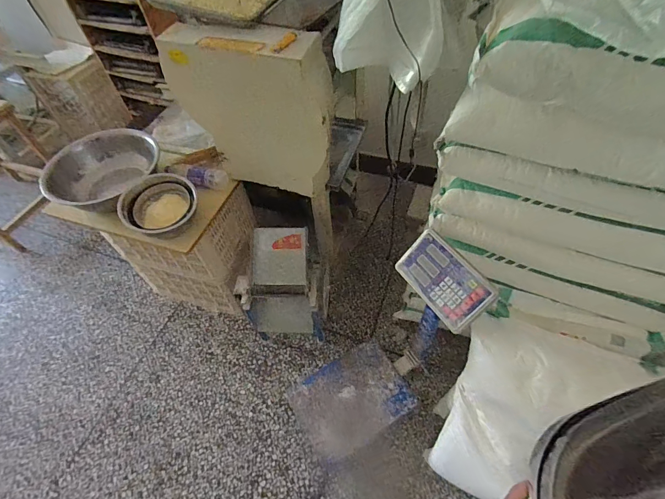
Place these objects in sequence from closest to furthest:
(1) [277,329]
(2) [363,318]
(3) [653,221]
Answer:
(3) [653,221]
(1) [277,329]
(2) [363,318]

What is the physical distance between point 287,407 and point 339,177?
37.11 inches

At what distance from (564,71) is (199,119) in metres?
0.96

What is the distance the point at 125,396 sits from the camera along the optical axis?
142.9 cm

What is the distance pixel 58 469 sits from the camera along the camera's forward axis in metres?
1.28

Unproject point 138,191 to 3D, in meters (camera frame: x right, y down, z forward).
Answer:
(-0.608, -0.180, 1.078)

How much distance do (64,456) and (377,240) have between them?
155.1 centimetres

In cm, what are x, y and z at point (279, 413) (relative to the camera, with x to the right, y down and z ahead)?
(-20.9, 64.4, 135.4)

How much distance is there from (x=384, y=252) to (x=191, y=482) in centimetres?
123.6

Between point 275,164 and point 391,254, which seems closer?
point 275,164

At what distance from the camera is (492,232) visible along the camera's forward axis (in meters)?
0.91

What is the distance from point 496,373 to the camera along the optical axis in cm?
100.1

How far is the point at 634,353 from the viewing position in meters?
0.91

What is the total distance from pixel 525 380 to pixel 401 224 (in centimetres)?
99.2

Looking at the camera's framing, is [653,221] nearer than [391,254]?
Yes

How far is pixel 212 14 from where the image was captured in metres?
0.91

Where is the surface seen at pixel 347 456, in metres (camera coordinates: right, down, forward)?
(0.052, 0.735, 1.225)

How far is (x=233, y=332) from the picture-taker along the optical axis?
5.141ft

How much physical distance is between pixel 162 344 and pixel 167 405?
0.27m

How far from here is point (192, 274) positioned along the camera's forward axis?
1446mm

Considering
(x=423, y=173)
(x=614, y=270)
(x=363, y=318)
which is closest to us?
(x=614, y=270)

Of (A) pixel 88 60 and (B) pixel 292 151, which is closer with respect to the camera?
(B) pixel 292 151

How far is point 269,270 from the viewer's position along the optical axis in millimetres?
1286
